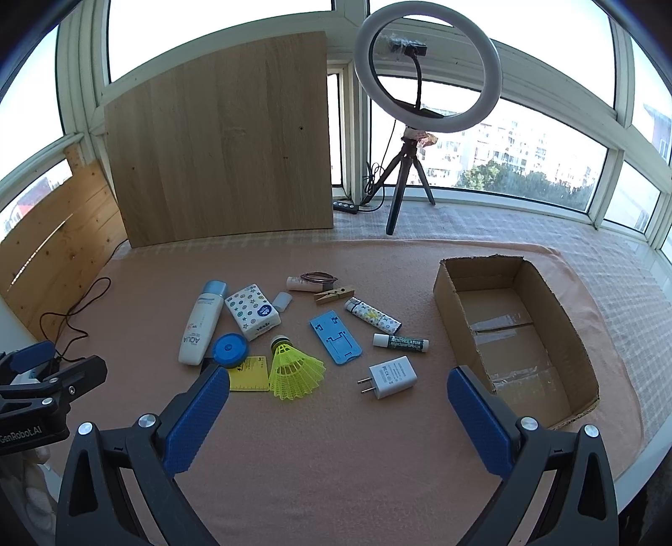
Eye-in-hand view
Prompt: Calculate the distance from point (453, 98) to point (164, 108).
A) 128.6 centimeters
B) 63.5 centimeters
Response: B

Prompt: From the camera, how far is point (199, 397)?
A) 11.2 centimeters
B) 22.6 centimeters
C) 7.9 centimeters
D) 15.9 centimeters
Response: C

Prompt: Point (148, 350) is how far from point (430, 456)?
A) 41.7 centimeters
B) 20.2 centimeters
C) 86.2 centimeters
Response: A

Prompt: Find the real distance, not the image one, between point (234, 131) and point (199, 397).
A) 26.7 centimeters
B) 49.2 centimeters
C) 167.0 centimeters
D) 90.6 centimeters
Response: B

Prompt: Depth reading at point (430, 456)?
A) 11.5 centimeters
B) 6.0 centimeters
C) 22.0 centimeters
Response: C

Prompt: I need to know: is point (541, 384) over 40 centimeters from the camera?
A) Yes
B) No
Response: B

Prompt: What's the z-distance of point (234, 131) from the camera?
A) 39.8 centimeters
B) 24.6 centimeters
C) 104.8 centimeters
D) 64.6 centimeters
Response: A

